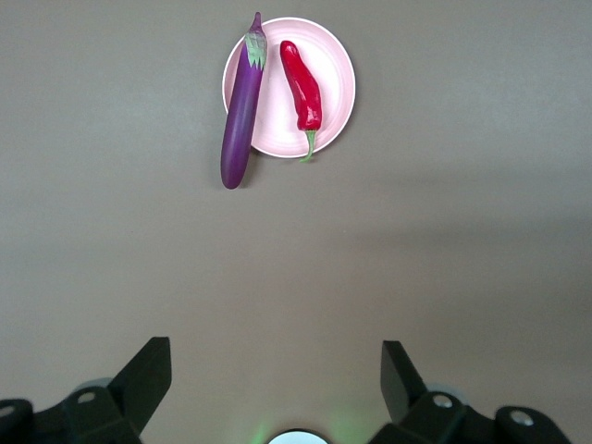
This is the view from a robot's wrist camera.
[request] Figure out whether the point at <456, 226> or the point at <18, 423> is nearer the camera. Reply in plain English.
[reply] The nearer one is the point at <18, 423>.
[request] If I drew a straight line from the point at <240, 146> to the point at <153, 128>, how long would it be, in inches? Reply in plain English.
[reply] It comes to 6.6 in.
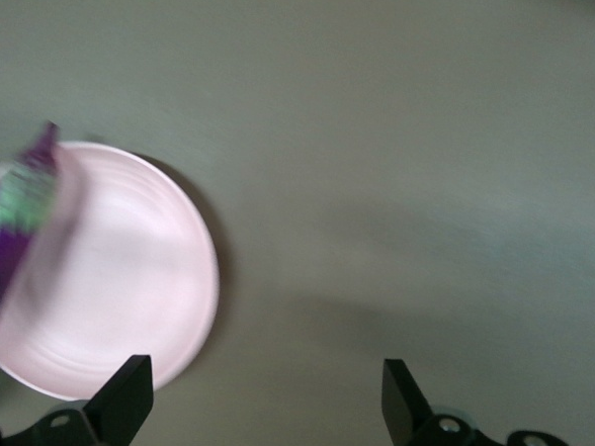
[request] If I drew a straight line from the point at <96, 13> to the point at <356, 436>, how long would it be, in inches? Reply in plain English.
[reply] It comes to 15.7 in.
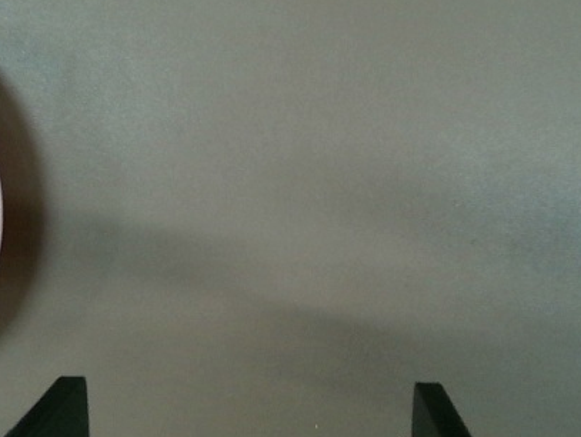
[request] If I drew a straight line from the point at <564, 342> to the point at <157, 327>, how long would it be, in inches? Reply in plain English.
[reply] It comes to 8.1 in.
